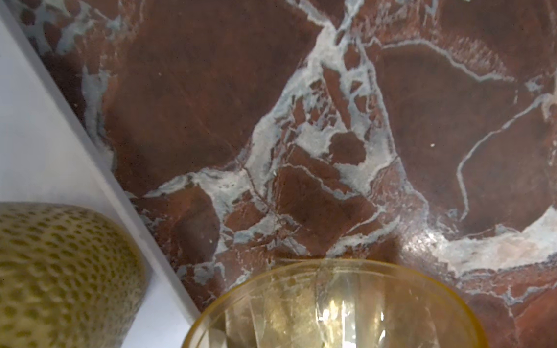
Range to pixel <267, 268>?

135 millimeters

Compare the depth of pixel <475, 93> and pixel <56, 316>; which is closer to the camera?

pixel <56, 316>

Depth to pixel <103, 236>, please.

119 millimeters

How far away does pixel <292, 145> sit from the point where this was shot?

129 millimeters

How far off is pixel <240, 112> from whoever took this picture?

130 millimeters

what is distance between pixel <56, 316> and pixel <267, 268>

71 millimeters

Checking: how far is pixel <240, 112> from pixel <292, 145>?

22 millimeters

